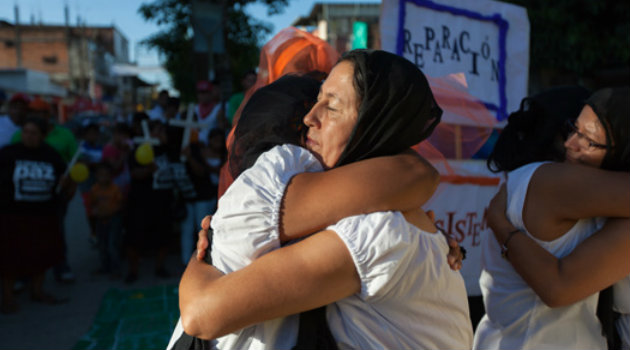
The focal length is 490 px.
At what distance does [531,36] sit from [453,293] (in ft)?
31.3

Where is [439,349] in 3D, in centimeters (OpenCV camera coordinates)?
(30, 42, 117)

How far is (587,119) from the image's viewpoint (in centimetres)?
172

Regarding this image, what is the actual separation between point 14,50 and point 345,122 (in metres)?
56.0

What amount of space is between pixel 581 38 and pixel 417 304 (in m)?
9.48

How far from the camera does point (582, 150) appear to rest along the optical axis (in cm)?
173

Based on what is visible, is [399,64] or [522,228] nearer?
[399,64]

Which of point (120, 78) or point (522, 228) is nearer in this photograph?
point (522, 228)

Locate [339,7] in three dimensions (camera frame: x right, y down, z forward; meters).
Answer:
(1.45, -9.90, 28.83)

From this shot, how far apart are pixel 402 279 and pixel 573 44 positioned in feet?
30.7

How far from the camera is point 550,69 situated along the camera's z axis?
9977 millimetres

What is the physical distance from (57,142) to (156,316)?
7.63 feet

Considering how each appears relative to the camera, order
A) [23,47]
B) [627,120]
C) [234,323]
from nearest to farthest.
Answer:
[234,323] → [627,120] → [23,47]

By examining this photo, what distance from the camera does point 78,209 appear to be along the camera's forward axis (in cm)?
1021

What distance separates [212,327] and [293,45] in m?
1.17

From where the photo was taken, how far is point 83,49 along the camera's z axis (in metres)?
44.5

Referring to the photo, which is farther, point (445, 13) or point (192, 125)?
point (192, 125)

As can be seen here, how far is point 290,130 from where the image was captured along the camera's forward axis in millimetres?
1271

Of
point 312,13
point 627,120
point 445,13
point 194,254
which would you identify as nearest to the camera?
point 194,254

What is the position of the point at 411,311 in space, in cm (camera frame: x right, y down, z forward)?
(22, 31, 111)

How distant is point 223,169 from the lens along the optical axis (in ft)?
5.70

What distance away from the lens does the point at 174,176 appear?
5469 mm

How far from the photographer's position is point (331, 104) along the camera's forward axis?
1175mm
